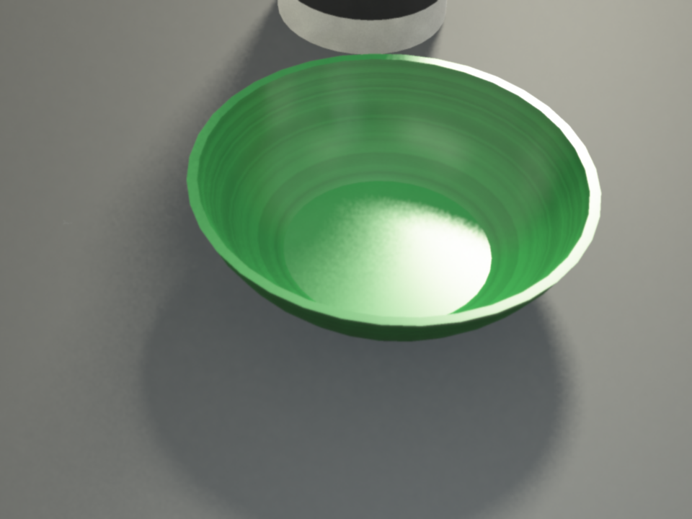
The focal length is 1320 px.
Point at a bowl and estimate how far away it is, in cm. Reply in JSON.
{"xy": [393, 194], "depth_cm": 42.5}
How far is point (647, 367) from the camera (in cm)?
38.2
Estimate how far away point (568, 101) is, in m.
0.471
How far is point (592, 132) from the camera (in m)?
0.459
